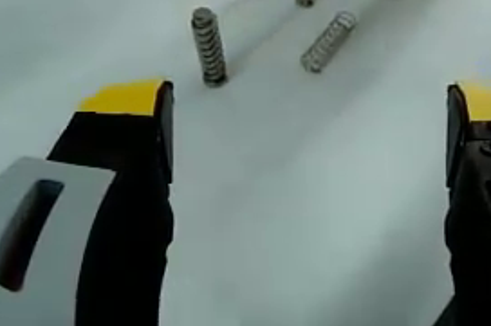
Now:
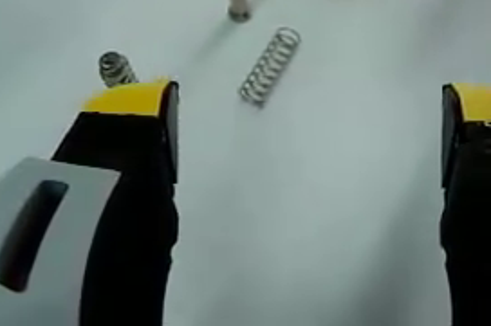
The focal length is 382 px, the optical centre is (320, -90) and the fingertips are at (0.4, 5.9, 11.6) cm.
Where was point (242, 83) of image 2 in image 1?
[303, 54]
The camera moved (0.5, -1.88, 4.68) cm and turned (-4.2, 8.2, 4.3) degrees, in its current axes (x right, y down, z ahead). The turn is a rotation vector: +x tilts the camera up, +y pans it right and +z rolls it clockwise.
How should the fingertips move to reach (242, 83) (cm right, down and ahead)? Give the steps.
In image 1: (303, 54)
Lens distortion: too large to triangulate
Estimated depth ~ 20.1 cm
Right of the camera ~ -4.5 cm
Down from the camera ~ 10.0 cm
From the fingertips = (right, down, depth) - fingertips = (-4.5, 10.0, 20.1) - (0.4, 5.9, 11.6) = (-4.9, 4.1, 8.5) cm
Is that point where the fingertips would close? no
